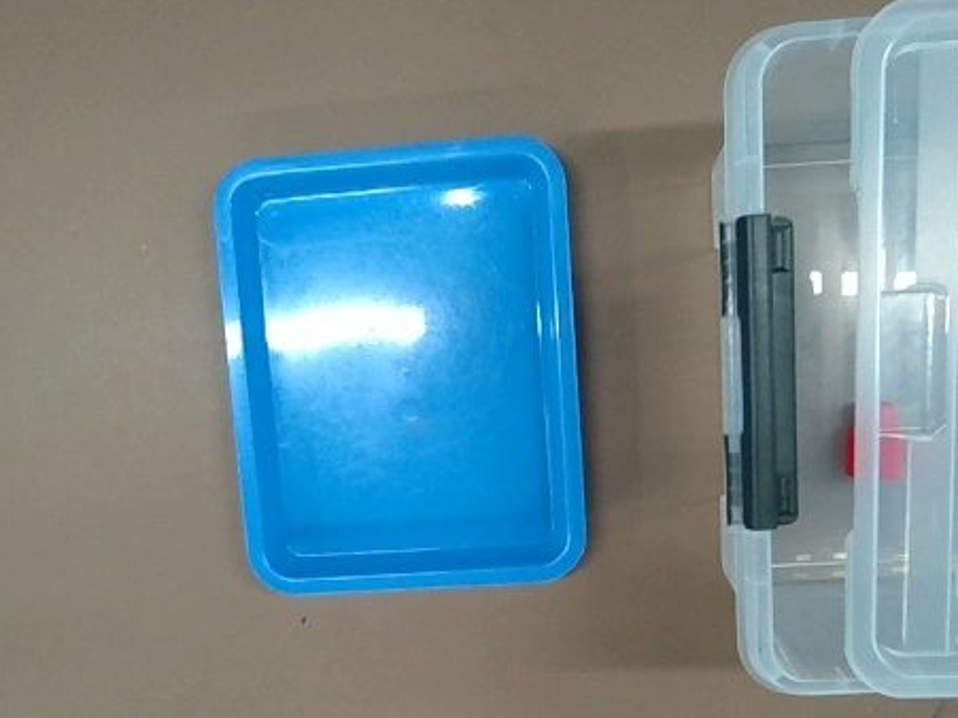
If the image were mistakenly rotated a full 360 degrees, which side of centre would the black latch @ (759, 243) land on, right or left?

right

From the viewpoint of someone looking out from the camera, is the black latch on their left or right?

right

